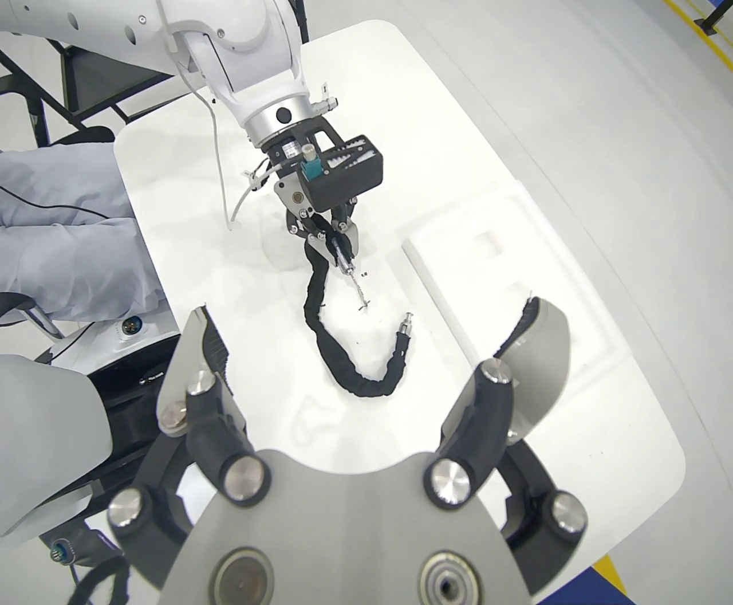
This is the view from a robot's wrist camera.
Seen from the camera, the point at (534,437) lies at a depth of 38.7 cm.
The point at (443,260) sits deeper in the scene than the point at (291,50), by 16.2 cm.
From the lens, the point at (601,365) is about 37.5 cm away.
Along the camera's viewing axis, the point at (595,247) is 106.3 cm out.
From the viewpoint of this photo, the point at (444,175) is 46.4 cm away.
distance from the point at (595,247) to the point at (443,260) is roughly 109.4 cm
